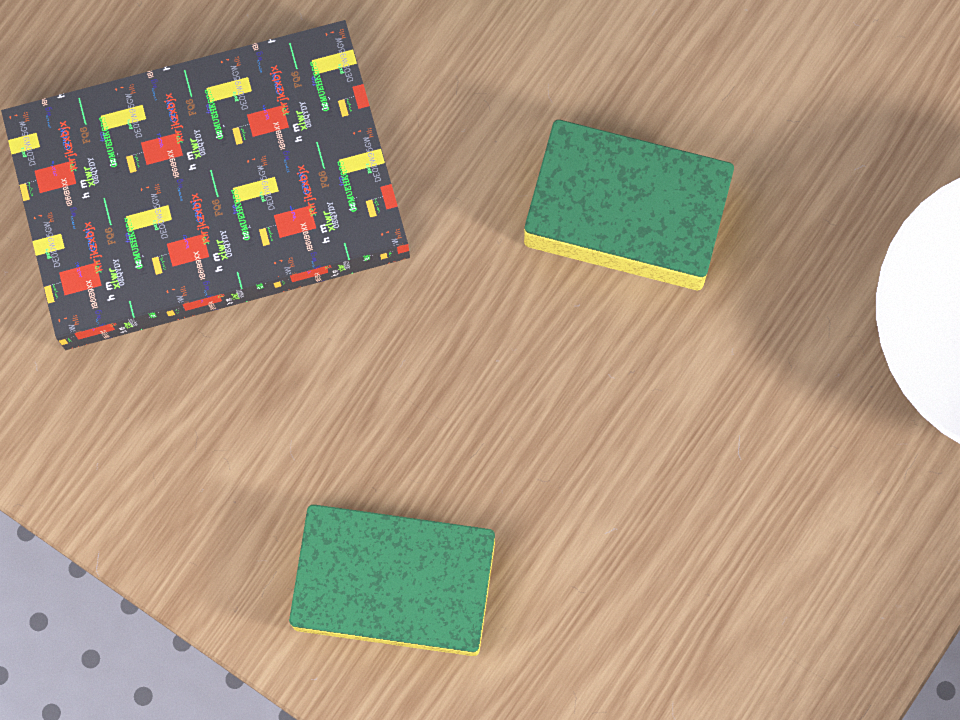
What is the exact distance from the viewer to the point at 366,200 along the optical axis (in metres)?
1.372

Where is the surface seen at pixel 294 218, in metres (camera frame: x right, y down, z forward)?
(-0.110, -0.084, 1.369)

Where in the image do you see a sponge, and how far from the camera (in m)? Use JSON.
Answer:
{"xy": [628, 204], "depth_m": 1.364}

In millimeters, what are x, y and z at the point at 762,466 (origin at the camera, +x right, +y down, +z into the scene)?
(166, 63, 1363)

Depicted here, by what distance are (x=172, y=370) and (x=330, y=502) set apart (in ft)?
0.409

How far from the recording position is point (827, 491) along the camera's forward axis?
1.359m

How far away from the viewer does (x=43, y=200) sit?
1373mm

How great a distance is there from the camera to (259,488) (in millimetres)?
1363

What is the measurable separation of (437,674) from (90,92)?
0.404m

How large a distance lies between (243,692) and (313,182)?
0.833 metres

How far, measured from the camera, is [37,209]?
54.02 inches

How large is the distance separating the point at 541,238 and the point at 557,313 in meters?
0.048

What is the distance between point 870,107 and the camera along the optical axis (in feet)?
4.641

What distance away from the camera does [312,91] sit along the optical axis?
4.553ft

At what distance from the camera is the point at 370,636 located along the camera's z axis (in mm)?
1316
